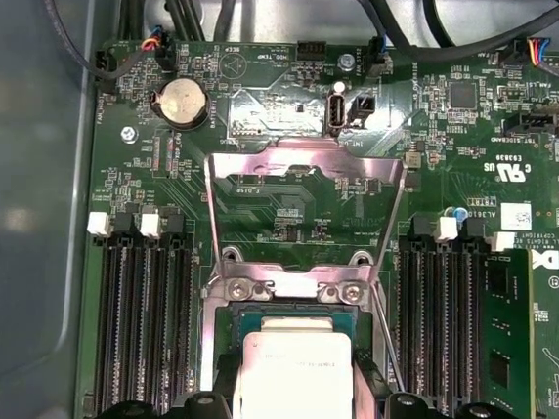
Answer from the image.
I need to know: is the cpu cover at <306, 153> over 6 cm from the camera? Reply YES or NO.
YES

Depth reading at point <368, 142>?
17.0 cm

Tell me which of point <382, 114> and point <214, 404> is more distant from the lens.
point <382, 114>

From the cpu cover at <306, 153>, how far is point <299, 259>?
6.1 cm

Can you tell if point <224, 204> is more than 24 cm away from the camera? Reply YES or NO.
NO

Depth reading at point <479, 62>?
17.3 cm

